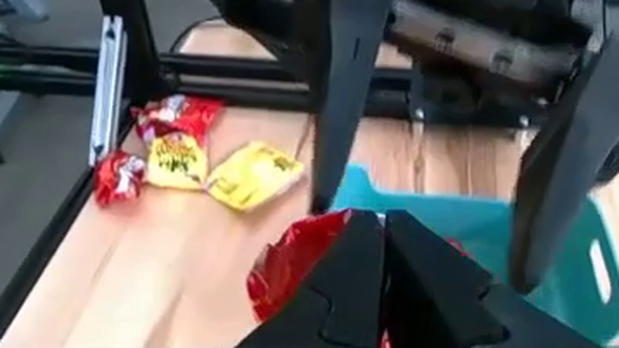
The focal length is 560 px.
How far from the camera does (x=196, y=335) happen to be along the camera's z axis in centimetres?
43.7

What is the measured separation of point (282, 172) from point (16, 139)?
170.9cm

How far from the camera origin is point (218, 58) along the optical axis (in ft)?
2.215

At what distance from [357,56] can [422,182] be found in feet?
1.312

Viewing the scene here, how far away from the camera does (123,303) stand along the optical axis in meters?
0.460

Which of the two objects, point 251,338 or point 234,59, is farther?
point 234,59

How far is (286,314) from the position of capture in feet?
0.221

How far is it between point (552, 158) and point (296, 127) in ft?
1.542

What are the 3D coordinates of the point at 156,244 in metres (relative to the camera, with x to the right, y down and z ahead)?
(-0.133, 0.061, 0.501)

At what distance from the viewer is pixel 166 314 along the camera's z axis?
452mm

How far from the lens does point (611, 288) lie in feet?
1.211

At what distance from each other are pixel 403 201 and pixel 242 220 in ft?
0.488

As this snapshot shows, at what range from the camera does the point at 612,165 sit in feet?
0.569

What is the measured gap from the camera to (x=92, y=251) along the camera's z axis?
1.636 ft

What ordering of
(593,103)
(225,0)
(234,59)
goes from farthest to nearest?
1. (234,59)
2. (225,0)
3. (593,103)

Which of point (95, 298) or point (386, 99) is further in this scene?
point (386, 99)

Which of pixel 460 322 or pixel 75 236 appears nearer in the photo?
pixel 460 322

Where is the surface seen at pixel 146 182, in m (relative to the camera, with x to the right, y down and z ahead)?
(-0.156, 0.007, 0.549)

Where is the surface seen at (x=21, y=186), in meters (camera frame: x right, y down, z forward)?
(-0.889, 0.035, 1.775)

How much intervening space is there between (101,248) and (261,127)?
20.5 centimetres

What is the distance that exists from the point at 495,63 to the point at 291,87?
1.529ft

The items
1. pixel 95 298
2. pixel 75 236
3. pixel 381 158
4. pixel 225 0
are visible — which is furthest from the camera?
pixel 381 158

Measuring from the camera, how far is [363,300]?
70mm
